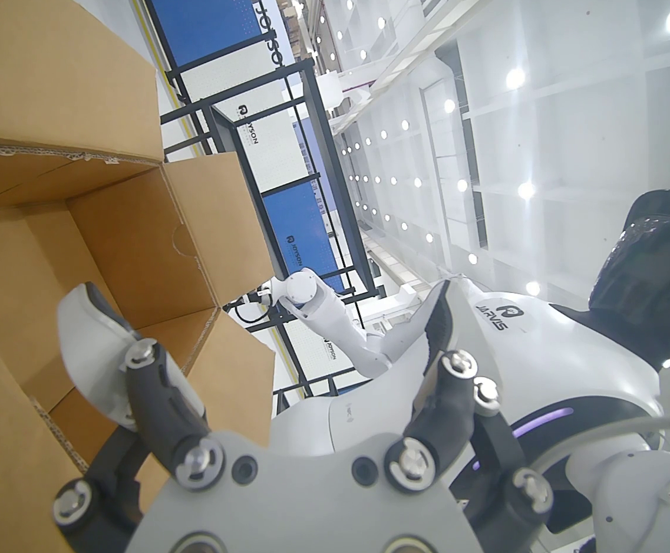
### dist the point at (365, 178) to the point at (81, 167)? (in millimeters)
7606 millimeters

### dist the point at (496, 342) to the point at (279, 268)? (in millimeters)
941 millimeters

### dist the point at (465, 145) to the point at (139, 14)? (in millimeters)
5367 millimeters

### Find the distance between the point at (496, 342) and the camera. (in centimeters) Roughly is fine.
40 centimeters

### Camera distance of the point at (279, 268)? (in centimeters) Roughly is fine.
121 centimeters

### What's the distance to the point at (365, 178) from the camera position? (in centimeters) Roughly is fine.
737 centimeters

